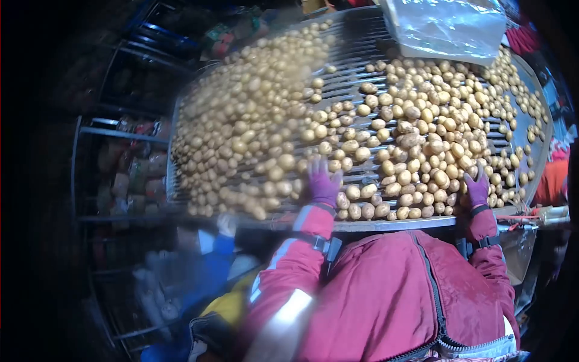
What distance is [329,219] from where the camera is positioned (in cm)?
44.6

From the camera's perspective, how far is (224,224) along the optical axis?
2.431ft

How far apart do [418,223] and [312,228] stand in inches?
12.52

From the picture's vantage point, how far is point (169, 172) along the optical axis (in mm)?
1059

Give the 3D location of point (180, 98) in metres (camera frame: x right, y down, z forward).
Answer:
(-0.871, -0.633, 1.031)

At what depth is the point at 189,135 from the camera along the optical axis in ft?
2.504

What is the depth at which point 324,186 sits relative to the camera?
1.630 ft

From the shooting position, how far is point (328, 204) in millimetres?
478

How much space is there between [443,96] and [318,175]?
51.5cm

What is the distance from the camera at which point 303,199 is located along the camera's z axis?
0.626 m

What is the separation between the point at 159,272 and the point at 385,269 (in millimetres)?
4001

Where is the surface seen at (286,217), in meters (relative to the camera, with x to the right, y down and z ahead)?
(-0.048, 0.119, 0.671)

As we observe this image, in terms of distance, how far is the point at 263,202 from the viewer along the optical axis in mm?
714

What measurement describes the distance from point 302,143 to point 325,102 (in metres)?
0.184

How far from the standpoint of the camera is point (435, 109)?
446 mm

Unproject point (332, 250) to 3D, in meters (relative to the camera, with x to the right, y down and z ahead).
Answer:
(0.082, 0.162, 0.440)

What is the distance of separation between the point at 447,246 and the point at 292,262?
0.335m

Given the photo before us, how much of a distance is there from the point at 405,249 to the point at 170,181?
135.2 centimetres
